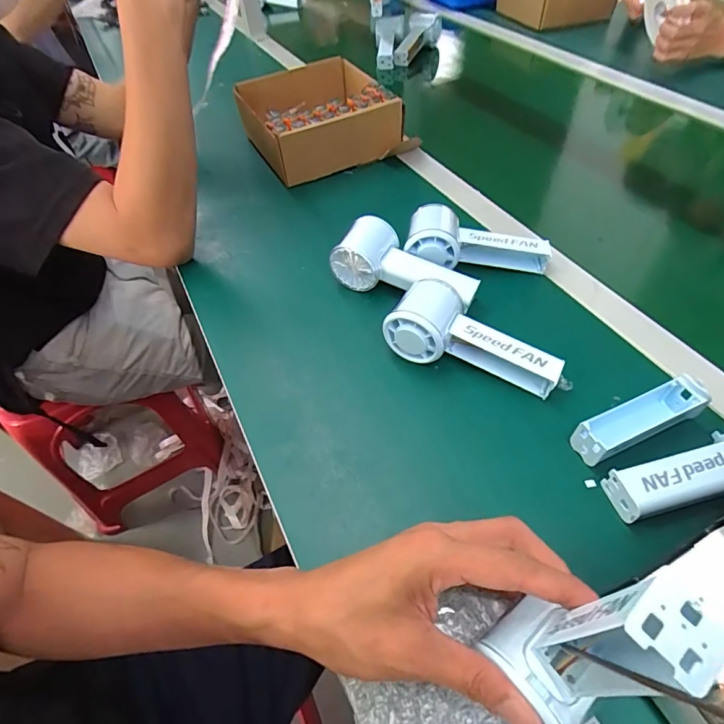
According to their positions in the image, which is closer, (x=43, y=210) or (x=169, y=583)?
(x=169, y=583)

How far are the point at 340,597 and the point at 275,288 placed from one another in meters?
0.36

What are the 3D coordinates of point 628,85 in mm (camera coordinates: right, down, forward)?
(530, -550, 872)

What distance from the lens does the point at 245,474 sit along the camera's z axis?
110.2 centimetres

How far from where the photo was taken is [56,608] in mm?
291

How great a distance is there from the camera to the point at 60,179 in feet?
1.37

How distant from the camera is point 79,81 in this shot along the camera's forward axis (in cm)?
62.8

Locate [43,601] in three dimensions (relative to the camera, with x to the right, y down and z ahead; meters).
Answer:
(-0.214, 0.161, 0.294)

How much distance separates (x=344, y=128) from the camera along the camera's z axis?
580 mm

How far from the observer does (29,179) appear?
0.41m

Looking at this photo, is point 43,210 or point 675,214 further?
point 675,214

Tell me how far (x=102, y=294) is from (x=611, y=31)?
3.989 ft

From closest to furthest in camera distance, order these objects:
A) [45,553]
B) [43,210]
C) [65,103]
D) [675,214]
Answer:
[45,553] → [43,210] → [65,103] → [675,214]

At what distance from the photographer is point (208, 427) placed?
1.08 metres

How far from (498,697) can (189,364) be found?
68.2 centimetres

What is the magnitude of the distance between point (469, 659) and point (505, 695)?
0.067 feet

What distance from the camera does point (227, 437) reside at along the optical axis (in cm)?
113.1

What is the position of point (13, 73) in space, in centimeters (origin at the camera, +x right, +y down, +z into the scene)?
(-48.6, -40.2, 61.1)

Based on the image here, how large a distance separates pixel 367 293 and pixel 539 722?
1.217 ft

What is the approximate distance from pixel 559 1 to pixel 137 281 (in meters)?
1.04

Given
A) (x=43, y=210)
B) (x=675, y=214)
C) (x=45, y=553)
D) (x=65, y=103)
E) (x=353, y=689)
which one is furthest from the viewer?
(x=675, y=214)

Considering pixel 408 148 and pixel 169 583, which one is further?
pixel 408 148

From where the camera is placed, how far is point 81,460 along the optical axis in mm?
1164
